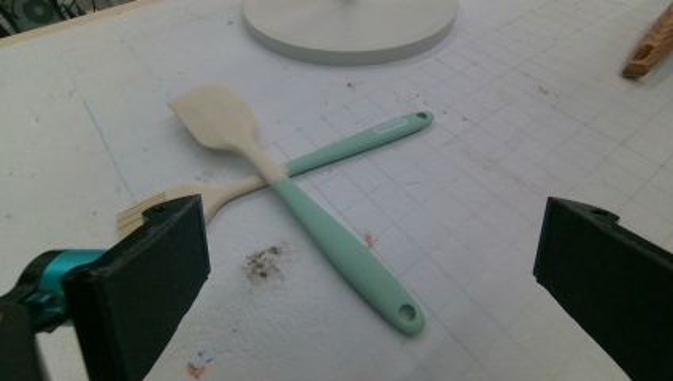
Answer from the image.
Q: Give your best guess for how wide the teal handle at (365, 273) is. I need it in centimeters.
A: 1.8 cm
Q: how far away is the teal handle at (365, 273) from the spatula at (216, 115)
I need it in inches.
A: 5.5 in
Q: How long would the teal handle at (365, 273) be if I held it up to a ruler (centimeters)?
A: 10.6 cm
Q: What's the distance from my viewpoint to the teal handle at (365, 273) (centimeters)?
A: 16.1 cm
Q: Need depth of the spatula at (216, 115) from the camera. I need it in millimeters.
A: 221 mm
